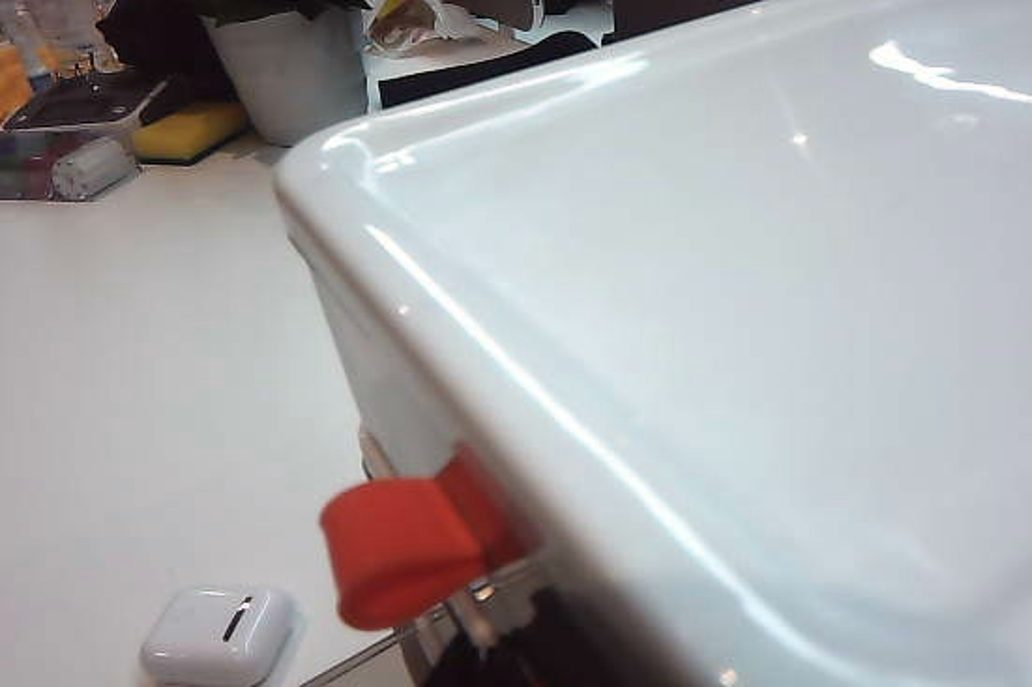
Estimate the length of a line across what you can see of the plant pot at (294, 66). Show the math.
True size ≈ 13.3 cm
Edges: (234, 83), (364, 73)
Size in the image = √((364 − 234)² + (83 − 73)²) = 130 px
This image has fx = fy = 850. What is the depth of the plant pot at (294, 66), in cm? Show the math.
Distance from the camera = focal length × true size ÷ size in the image = 850 × 13.3 ÷ 130 = 87.0 cm
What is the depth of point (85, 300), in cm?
66.3
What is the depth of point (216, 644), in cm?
34.8
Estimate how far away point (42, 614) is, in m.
0.397
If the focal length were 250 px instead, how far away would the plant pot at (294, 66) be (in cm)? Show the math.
Distance from the camera = focal length × true size ÷ size in the image = 250 × 13.3 ÷ 130 = 25.6 cm
